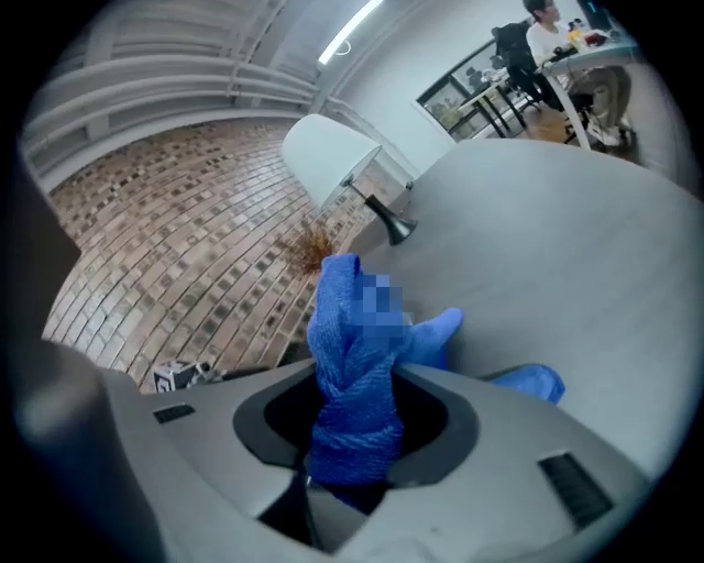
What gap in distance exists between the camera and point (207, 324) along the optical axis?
468 mm

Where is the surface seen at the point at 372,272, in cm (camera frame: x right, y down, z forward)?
(5.2, -2.0, 44.4)

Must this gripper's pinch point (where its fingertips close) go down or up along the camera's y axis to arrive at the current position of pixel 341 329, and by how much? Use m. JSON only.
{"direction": "up", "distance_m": 0.025}

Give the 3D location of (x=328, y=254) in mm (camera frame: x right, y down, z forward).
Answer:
(-80, -81, 531)

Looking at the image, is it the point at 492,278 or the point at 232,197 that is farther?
the point at 232,197

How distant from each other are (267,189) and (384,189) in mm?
1764

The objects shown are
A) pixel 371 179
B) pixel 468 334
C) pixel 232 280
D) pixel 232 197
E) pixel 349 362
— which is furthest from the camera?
pixel 371 179

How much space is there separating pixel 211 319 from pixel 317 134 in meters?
0.657

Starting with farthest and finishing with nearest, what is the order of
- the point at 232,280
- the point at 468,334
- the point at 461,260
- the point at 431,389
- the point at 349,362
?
1. the point at 232,280
2. the point at 461,260
3. the point at 468,334
4. the point at 349,362
5. the point at 431,389

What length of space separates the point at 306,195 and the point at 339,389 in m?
1.267

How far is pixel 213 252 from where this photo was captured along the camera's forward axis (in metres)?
0.577

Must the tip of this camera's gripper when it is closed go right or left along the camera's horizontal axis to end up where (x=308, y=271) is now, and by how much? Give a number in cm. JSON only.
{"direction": "left", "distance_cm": 14.3}

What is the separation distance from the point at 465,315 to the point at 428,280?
0.093 metres

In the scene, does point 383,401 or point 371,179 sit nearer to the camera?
point 383,401

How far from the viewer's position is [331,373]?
83mm

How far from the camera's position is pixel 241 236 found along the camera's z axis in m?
0.686

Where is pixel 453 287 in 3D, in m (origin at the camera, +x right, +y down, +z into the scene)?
(0.129, 0.010, 0.193)

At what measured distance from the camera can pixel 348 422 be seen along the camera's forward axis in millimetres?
76

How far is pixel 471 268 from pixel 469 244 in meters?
0.049

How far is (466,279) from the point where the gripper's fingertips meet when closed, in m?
0.174

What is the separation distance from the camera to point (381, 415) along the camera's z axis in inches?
3.08

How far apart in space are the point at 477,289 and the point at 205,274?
810mm

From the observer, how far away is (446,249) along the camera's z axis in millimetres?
250

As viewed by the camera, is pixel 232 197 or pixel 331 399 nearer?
pixel 331 399

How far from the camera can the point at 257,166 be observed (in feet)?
3.053

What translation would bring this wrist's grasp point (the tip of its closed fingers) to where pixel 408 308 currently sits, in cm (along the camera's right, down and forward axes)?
(9.1, -0.9, 13.5)

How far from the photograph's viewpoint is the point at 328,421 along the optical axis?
0.078 meters
